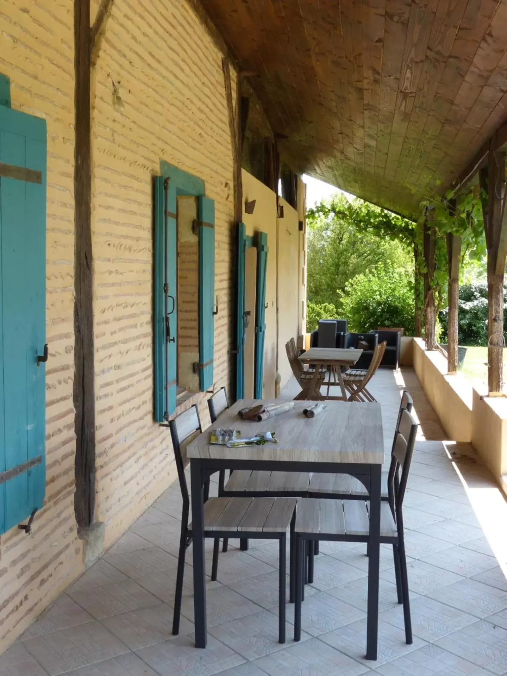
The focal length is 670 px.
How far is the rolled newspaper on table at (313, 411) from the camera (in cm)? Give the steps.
Endpoints: (302, 414), (325, 405)
True span: about 12.1 cm
Apparent span = sqrt((325 - 302)^2 + (414 - 405)^2) = 25 px
Distance = focal length * true span / apparent span = 670 * 12.1 / 25 = 324.3 cm
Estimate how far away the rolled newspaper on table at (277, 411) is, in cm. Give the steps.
Endpoints: (256, 418), (294, 402)
True span: about 20.5 cm
Apparent span = sqrt((294 - 256)^2 + (418 - 402)^2) = 41 px
Distance = focal length * true span / apparent span = 670 * 20.5 / 41 = 335.0 cm
